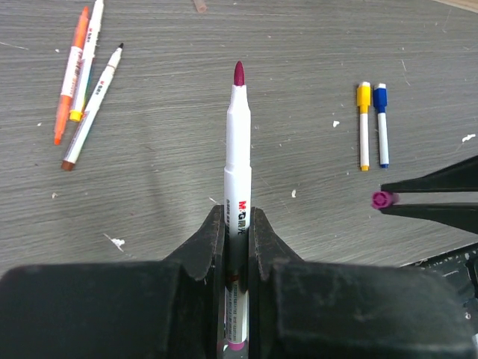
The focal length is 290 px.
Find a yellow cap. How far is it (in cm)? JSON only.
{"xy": [364, 97], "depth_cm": 36.5}
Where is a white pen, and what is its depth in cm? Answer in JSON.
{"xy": [237, 172], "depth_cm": 10.2}
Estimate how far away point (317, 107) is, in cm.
35.5
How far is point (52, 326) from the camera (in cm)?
3.1
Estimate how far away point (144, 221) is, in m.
0.279
